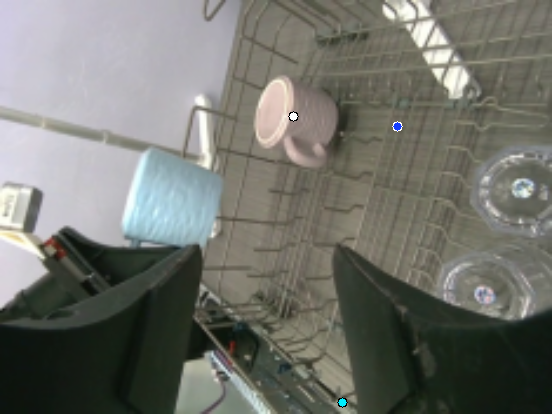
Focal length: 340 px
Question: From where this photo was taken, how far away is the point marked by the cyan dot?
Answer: about 38.6 cm

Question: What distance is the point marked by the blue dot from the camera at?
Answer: about 46.0 cm

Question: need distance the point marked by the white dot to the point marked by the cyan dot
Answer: about 35.0 cm

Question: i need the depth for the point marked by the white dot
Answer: about 44.0 cm

